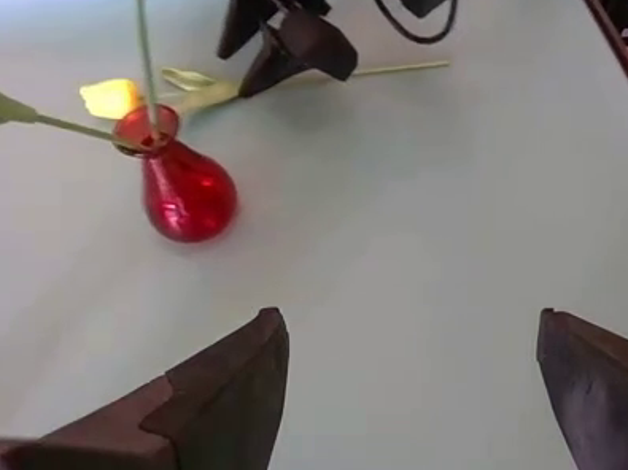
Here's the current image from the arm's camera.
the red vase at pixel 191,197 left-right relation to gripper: Left
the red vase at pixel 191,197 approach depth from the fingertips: 0.259 m
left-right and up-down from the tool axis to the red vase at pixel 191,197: Left 0.139 m, then down 0.041 m
